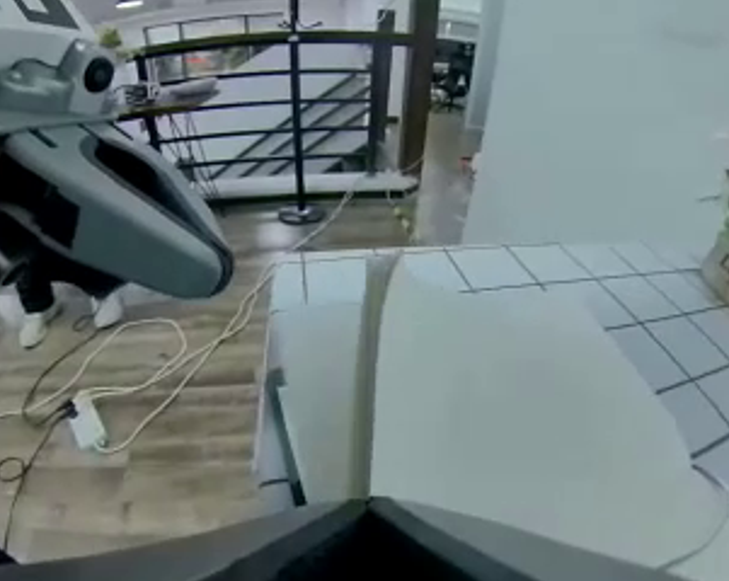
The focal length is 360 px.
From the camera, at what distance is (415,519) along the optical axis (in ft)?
0.290

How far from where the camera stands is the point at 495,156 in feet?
3.759

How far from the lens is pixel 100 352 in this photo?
121.8cm

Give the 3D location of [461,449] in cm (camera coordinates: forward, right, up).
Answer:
(17.4, 5.0, -8.2)

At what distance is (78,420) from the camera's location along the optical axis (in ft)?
3.138

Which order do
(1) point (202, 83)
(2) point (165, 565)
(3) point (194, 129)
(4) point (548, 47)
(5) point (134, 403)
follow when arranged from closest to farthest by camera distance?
(2) point (165, 565) → (4) point (548, 47) → (5) point (134, 403) → (1) point (202, 83) → (3) point (194, 129)

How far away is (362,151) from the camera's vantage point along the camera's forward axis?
100.68 inches

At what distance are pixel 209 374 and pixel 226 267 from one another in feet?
3.844

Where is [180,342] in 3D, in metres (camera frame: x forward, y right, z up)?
(1.294, -0.703, -0.191)

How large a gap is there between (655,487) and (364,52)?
2.573 metres

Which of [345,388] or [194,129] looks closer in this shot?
[345,388]

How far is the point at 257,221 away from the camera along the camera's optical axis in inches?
83.71

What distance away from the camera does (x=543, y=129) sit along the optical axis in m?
0.870

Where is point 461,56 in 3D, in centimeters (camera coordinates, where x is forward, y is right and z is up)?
(419.3, 121.5, 300.9)

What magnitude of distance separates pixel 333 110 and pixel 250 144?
0.591 m

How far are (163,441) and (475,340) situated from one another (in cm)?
107.5

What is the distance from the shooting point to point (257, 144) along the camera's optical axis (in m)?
2.292

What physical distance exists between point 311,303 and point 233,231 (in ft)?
6.259

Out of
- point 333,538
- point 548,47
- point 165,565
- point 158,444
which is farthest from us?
point 158,444

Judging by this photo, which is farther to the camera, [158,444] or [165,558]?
[158,444]

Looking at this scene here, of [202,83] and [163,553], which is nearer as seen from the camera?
[163,553]

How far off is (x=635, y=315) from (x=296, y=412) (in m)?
0.296

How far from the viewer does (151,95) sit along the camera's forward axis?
1.481 meters
